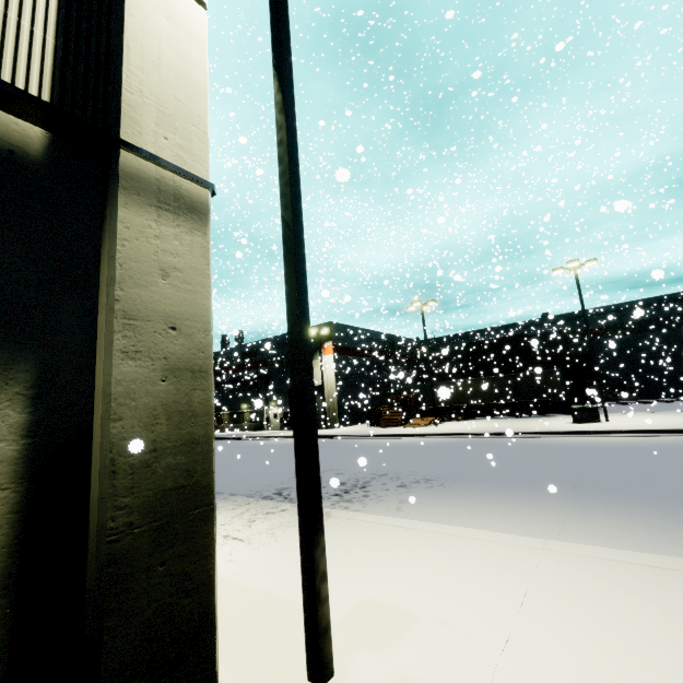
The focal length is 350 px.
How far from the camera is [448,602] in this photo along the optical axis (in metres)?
4.07

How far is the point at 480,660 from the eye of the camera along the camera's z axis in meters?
3.16

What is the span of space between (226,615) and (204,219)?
4624mm

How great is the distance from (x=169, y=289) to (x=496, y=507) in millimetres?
8257

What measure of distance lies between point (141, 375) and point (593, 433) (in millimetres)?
20852

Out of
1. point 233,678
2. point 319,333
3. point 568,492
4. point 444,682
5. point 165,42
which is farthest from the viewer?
point 319,333

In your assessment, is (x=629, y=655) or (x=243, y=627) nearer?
(x=629, y=655)

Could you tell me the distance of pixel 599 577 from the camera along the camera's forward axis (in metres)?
4.35

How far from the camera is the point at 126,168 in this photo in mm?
3210

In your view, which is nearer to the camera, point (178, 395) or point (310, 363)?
point (178, 395)

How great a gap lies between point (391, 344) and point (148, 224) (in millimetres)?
44536

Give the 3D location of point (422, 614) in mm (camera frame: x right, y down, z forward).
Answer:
(895, 3027, 3901)

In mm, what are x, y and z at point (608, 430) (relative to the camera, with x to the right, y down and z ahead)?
(13097, 4343, 17210)

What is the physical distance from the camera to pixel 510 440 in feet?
59.9

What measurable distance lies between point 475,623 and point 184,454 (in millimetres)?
3450

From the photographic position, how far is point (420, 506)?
341 inches

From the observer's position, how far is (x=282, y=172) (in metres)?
3.93

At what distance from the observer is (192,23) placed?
413cm

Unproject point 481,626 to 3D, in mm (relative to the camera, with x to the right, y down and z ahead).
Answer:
(1433, 2923, 3609)

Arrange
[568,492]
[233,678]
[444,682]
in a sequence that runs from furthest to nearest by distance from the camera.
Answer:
[568,492] > [233,678] > [444,682]

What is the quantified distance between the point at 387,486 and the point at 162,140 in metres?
10.3

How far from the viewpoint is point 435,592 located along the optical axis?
430 cm

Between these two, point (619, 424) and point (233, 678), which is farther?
point (619, 424)
